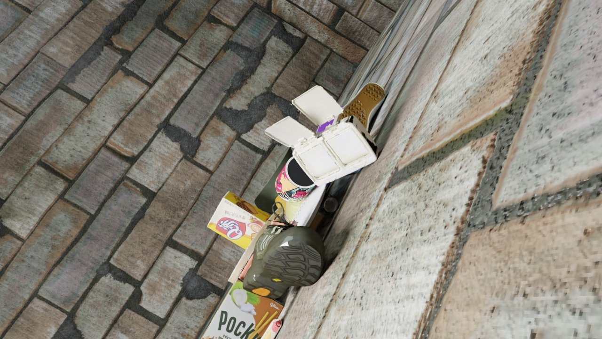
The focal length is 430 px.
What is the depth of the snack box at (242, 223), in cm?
124.7
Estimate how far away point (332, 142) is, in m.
0.758
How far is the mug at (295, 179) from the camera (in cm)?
100.2
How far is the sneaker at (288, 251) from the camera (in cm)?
74.2
